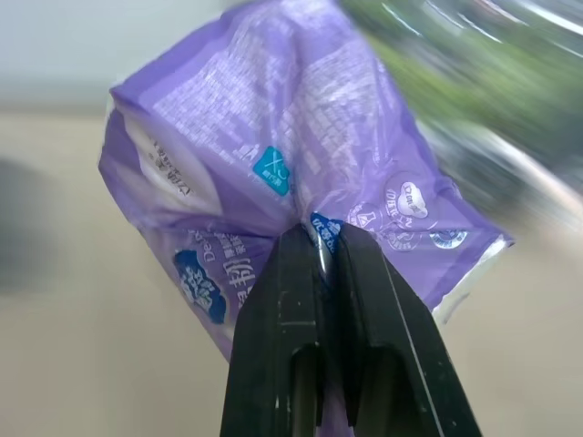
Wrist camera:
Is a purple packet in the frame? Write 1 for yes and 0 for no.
1
